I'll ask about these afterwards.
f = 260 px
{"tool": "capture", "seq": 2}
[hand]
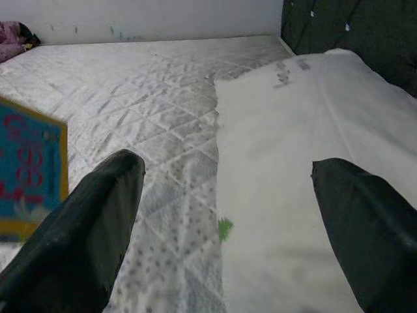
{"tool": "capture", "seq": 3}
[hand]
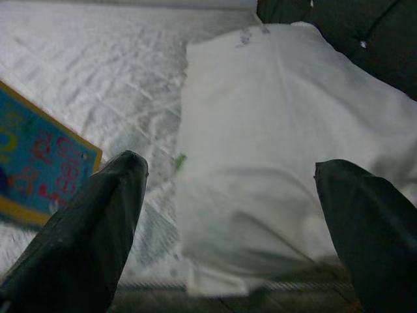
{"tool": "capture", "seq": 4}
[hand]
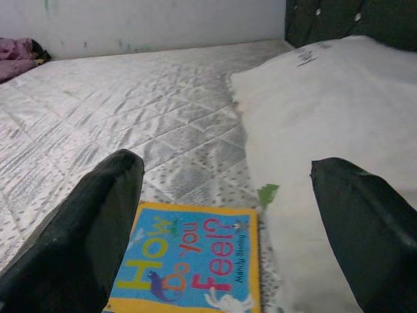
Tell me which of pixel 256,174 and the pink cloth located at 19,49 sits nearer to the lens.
pixel 256,174
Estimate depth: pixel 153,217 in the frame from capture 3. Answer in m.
0.391
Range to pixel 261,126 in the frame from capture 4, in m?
0.407
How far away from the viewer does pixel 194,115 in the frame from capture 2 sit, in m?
0.716
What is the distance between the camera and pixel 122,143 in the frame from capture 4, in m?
0.599
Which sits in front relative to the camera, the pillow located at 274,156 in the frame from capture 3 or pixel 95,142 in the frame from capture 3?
pillow located at 274,156 in the frame from capture 3
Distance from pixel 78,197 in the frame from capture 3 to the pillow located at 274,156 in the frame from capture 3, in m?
0.242
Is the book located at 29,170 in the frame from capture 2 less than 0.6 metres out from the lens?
Yes
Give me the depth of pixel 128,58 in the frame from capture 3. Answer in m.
0.826
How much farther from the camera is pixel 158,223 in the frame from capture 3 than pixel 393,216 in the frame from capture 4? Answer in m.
0.321
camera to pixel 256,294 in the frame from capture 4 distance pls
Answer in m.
0.292
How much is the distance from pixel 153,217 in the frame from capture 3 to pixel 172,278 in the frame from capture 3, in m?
0.096
